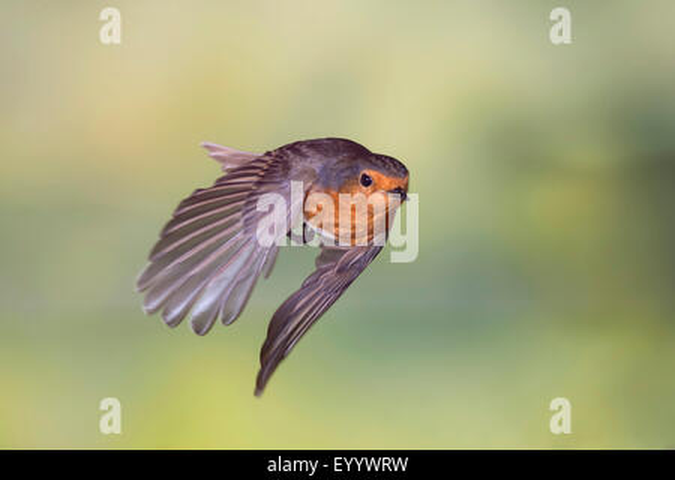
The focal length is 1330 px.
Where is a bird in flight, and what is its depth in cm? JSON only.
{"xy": [239, 252], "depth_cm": 45.2}
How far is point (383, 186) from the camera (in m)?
0.478
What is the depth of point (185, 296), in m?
0.424
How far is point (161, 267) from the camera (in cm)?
42.6
